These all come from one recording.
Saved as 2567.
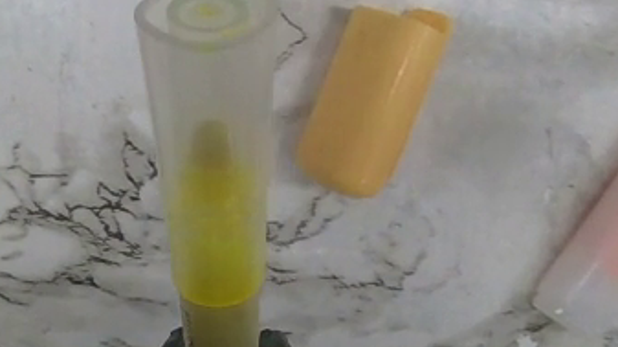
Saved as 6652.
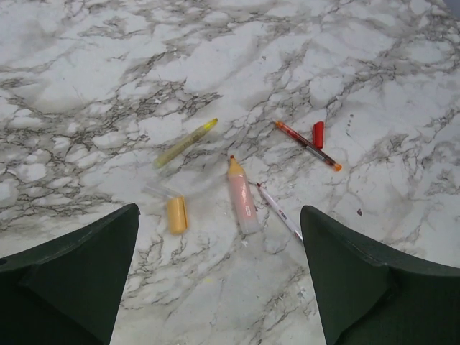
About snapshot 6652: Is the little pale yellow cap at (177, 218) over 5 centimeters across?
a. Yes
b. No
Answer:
b.
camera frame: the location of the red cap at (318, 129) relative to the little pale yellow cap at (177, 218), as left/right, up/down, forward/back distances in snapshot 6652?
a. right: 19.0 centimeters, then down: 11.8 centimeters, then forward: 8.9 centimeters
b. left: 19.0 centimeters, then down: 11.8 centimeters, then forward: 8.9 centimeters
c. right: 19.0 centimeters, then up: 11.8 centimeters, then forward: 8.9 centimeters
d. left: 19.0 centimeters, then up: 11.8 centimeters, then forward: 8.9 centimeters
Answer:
c.
